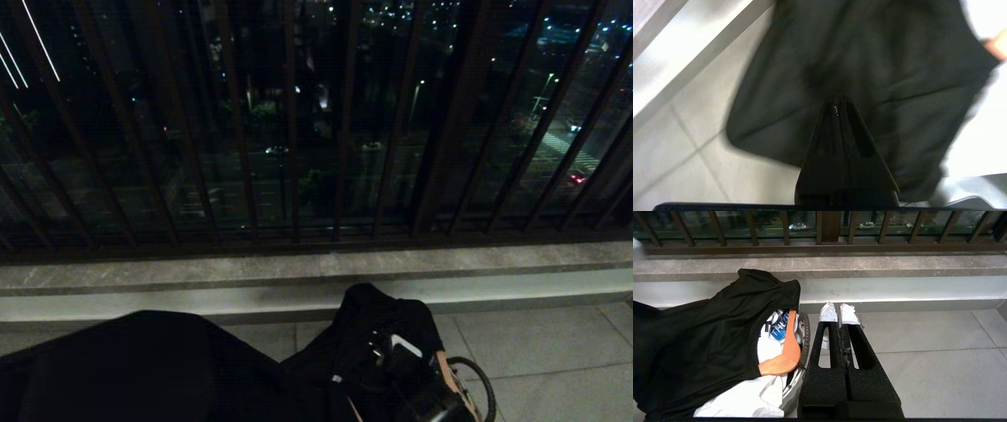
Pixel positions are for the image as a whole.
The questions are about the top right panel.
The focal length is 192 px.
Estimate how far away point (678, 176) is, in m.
0.851
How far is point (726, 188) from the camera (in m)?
0.799
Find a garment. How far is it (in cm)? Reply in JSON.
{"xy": [855, 58], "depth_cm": 26.1}
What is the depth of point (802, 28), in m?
0.275
